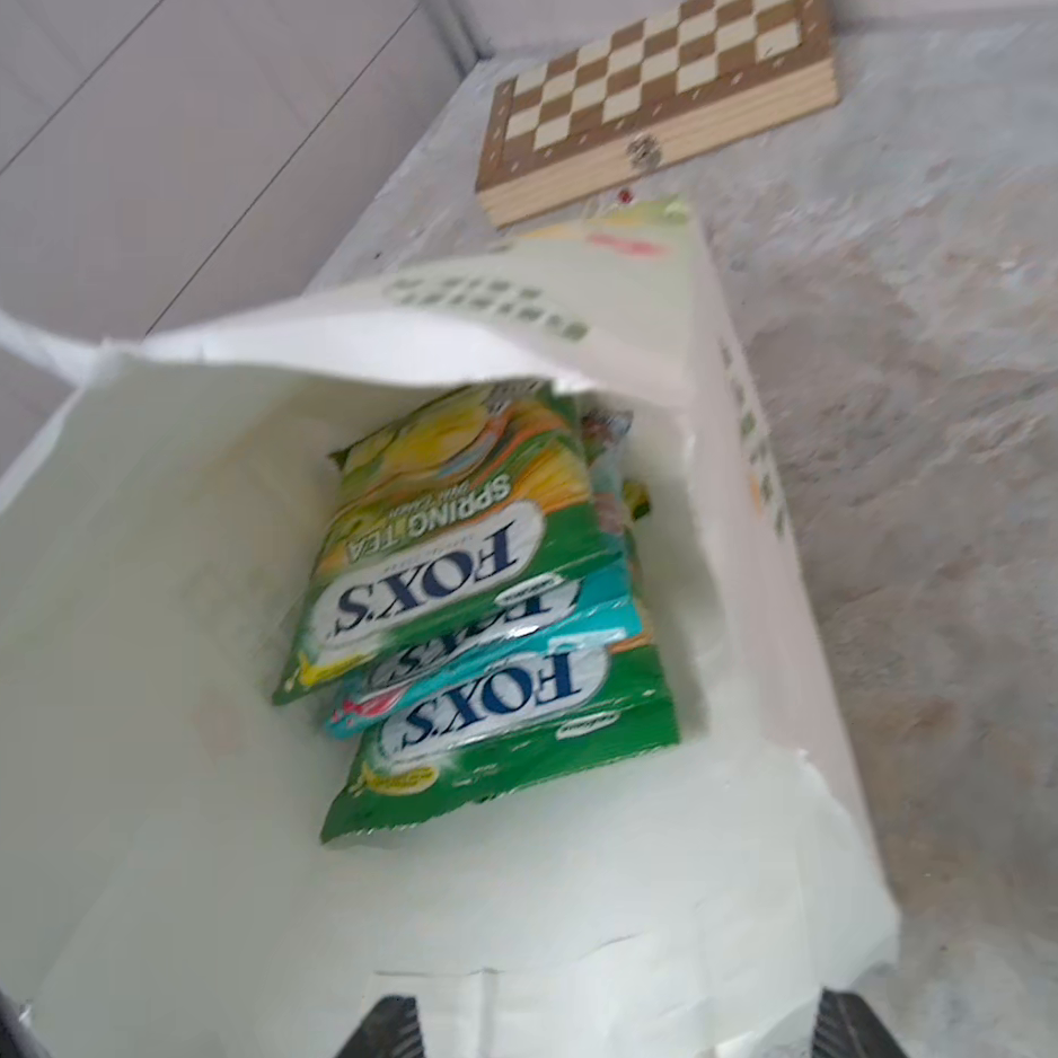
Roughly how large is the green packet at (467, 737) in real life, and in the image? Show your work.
Actual size ≈ 12.6 cm
Opposite edges: (350, 774), (663, 677)
Size in pixels = √((663 − 350)² + (774 − 677)²) = 328 px
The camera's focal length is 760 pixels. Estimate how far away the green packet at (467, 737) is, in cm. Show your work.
Depth = focal length × actual size / size in pixels = 760 × 12.6 / 328 = 29.2 cm
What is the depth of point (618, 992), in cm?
21.7
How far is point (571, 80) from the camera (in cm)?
53.9
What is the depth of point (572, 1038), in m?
0.21
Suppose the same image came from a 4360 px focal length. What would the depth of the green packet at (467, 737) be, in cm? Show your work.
Depth = focal length × actual size / size in pixels = 4360 × 12.6 / 328 = 167.5 cm
